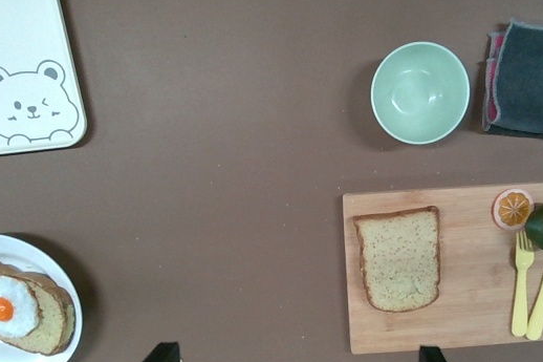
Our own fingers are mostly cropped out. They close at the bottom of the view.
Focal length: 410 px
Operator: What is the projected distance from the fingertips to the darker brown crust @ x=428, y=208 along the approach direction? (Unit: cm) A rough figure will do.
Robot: Close to 40 centimeters.
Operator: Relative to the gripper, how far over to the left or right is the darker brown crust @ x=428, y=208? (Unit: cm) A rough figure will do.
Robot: That's 15 centimeters right.
